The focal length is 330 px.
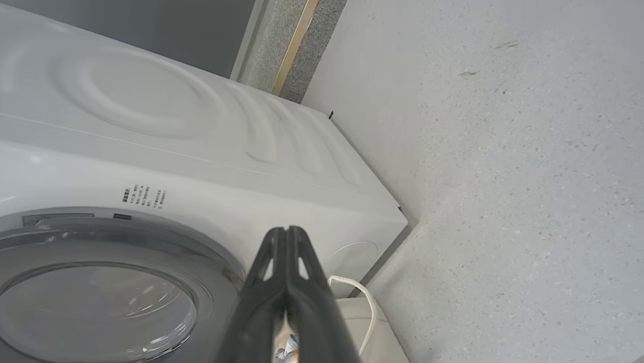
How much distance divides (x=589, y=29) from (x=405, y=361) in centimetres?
54.3

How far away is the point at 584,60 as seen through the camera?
455mm

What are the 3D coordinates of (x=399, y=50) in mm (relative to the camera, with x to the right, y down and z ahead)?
(170, -293, 767)

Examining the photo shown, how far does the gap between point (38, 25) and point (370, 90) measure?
660 mm

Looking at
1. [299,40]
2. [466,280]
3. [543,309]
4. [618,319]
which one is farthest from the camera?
[299,40]

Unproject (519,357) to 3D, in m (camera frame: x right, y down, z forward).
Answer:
(0.250, 0.224, 0.436)

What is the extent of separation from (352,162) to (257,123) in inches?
8.35

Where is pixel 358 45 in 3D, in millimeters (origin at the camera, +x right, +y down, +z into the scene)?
(94, -366, 911)

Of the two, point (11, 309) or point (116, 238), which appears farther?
point (11, 309)

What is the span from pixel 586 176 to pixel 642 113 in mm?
87

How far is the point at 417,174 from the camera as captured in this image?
64.2 centimetres

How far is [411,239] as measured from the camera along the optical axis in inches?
24.41

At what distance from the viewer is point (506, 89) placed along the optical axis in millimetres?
535

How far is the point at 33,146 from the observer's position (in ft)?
1.03

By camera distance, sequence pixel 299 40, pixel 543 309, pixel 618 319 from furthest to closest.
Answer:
pixel 299 40 > pixel 543 309 > pixel 618 319

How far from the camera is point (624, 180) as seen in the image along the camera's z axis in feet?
1.29

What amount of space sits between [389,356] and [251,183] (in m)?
0.35

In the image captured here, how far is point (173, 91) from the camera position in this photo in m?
0.53

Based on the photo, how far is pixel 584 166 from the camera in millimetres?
428

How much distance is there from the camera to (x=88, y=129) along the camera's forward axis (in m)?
0.35

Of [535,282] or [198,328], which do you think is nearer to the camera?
[535,282]

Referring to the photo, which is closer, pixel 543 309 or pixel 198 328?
pixel 543 309

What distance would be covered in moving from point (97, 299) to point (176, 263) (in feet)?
0.69
